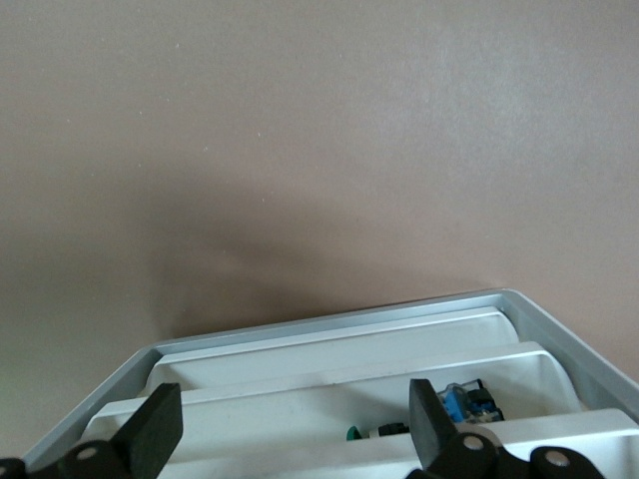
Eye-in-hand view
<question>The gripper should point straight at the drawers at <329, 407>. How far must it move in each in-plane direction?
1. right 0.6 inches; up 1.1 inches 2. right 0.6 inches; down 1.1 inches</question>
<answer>2</answer>
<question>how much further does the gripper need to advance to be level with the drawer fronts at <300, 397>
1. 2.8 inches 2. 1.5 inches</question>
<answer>2</answer>
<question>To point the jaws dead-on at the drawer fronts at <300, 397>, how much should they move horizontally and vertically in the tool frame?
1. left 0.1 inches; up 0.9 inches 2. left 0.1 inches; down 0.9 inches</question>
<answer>2</answer>
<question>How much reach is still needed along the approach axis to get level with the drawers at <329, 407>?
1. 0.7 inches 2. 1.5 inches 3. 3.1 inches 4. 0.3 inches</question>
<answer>2</answer>
